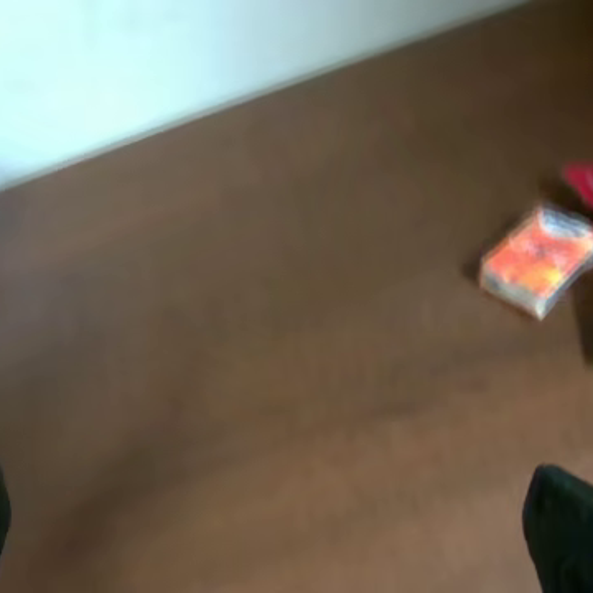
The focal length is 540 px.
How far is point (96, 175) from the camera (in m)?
0.593
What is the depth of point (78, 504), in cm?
36.7
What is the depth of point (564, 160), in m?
0.474
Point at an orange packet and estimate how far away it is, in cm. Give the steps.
Pixel: (542, 261)
Edges: (500, 299), (582, 218)
Size in pixels = √((582 - 500)² + (299 - 218)²) = 115 px
Physical size ≈ 8.6 cm
Distance = focal length · physical size / size in pixels = 540 · 8.6 / 115 = 40.4 cm
